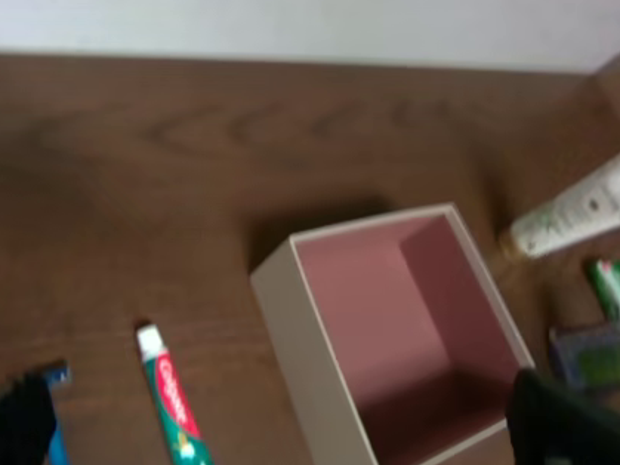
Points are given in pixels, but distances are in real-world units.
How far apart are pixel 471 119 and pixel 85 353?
61.1cm

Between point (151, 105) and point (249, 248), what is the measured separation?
18.3 centimetres

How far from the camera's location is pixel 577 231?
55.1cm

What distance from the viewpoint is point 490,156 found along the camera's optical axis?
712 mm

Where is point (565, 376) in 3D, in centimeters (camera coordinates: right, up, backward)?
(29.2, -16.5, -57.8)

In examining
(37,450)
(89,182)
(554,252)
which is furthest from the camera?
(554,252)

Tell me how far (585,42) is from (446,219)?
58.3 cm

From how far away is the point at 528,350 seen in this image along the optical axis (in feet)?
1.89

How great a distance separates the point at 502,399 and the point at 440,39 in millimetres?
478

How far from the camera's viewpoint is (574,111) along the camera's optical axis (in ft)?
2.89

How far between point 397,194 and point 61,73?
0.40 metres

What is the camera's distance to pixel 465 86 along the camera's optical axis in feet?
2.50

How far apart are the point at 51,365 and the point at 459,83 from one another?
676 mm

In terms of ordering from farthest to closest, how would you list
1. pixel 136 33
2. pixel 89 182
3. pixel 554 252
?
1. pixel 554 252
2. pixel 136 33
3. pixel 89 182

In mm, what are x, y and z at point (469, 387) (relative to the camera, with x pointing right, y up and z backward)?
(159, -156, -501)

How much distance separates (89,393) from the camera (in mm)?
352

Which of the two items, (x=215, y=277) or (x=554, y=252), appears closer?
(x=215, y=277)

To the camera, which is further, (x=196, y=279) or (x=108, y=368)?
(x=196, y=279)

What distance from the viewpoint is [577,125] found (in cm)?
86.4

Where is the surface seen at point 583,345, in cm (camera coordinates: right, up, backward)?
(30.2, -12.5, -56.0)

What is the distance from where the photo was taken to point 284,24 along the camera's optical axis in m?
0.54

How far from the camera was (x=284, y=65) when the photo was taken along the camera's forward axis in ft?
1.98

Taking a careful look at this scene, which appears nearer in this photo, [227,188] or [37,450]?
[37,450]
